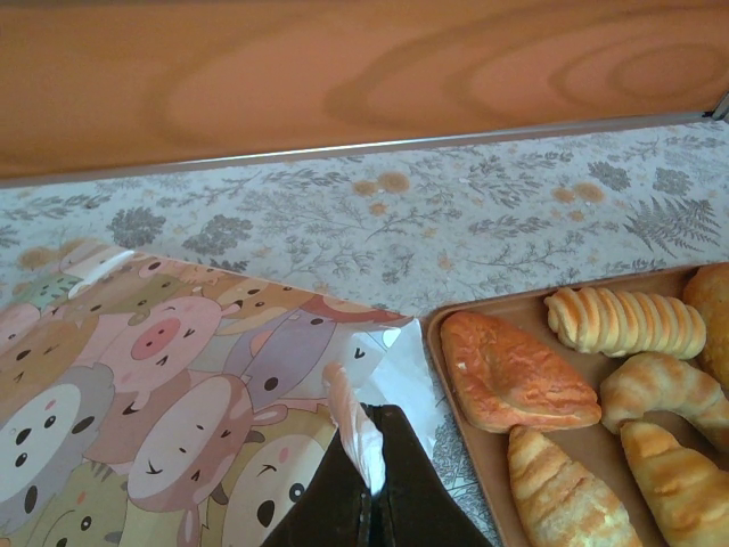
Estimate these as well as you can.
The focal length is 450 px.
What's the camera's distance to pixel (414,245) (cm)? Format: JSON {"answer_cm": 49.6}
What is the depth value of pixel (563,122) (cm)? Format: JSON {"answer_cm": 69.7}
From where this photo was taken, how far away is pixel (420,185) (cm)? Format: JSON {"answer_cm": 56.2}
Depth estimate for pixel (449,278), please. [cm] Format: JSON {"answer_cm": 47.2}
